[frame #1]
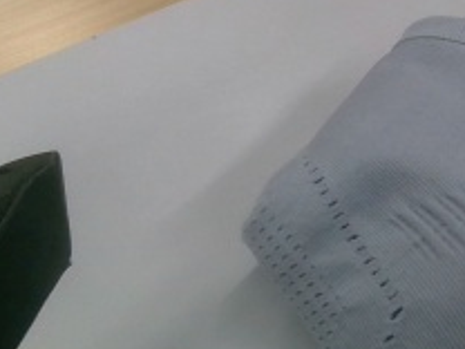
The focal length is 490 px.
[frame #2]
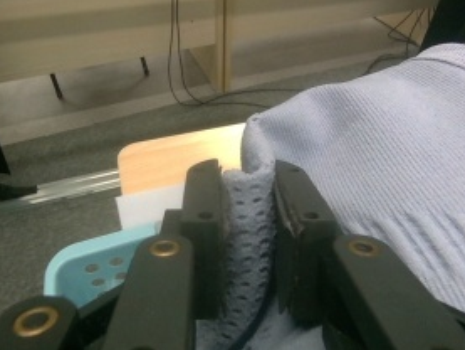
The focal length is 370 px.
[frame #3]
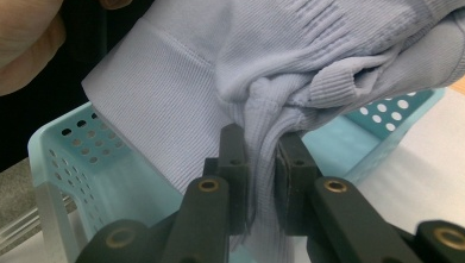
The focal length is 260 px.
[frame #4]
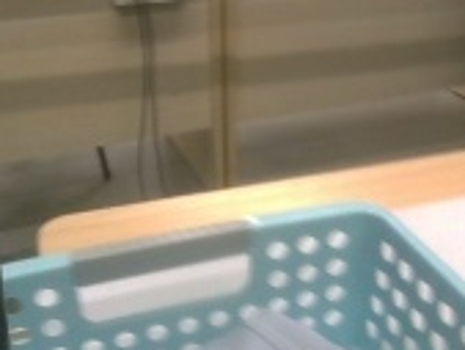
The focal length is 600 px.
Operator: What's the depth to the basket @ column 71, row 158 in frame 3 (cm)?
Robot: ~25.4 cm
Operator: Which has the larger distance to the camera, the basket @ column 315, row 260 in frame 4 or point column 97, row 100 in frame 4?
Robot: point column 97, row 100 in frame 4
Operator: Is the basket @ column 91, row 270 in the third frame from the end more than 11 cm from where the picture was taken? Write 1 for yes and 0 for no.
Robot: 1
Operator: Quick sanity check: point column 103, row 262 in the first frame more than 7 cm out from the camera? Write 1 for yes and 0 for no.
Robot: 1
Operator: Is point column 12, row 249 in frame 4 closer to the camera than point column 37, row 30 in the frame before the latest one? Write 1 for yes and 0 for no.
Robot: 0
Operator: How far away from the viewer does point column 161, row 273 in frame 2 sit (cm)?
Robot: ~6.4 cm
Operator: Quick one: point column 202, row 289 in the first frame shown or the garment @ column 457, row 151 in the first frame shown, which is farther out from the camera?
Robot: point column 202, row 289 in the first frame shown
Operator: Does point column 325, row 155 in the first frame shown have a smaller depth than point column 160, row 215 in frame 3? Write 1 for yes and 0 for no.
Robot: 1
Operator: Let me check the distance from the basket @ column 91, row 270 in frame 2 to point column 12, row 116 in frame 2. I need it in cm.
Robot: ~150.8 cm
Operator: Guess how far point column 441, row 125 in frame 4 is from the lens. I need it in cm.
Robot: ~213.8 cm
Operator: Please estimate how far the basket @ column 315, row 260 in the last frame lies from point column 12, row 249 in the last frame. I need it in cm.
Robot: ~135.5 cm
